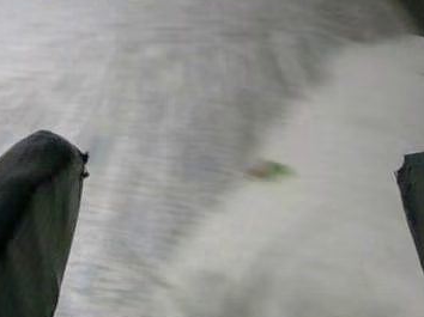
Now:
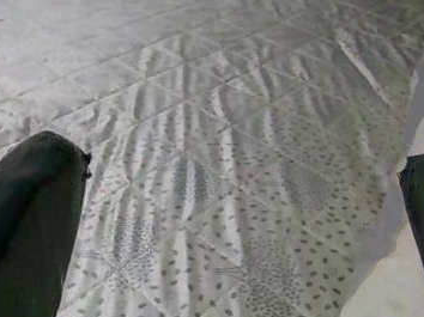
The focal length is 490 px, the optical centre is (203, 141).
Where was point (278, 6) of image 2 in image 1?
[229, 7]
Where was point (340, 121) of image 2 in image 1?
[249, 110]
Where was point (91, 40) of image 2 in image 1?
[46, 27]
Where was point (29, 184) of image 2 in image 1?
on the gripper
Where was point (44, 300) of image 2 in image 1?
on the gripper
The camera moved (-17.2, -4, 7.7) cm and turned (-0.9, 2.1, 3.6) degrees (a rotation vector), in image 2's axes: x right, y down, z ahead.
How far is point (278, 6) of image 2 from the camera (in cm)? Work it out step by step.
Same point in image 1: (229, 7)
Lens distortion: small
Corrected for the turn = (229, 7) rotated by (0.9, -2.1, -3.6) degrees = (202, -2)
Disparity in x = 202 - 278 = -76 px
Pixels from centre = 202 - 203 = -1 px
Depth = (focal length · move right - pixels from centre · move ahead) / disparity = (490 · (-17.2) - (-1) · 7.7) / (-76) = (-8428 - (-7.7)) / (-76) = -8420.3 / (-76) = 110.8 cm
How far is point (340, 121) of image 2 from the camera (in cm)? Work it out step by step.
Same point in image 1: (249, 110)
Lens distortion: small
Corrected for the turn = (249, 110) rotated by (0.9, -2.1, -3.6) degrees = (229, 100)
Disparity in x = 229 - 340 = -111 px
Pixels from centre = 229 - 203 = 26 px
Depth = (focal length · move right - pixels from centre · move ahead) / disparity = (490 · (-17.2) - 26 · 7.7) / (-111) = (-8428 - 200.2) / (-111) = -8628.2 / (-111) = 77.7 cm
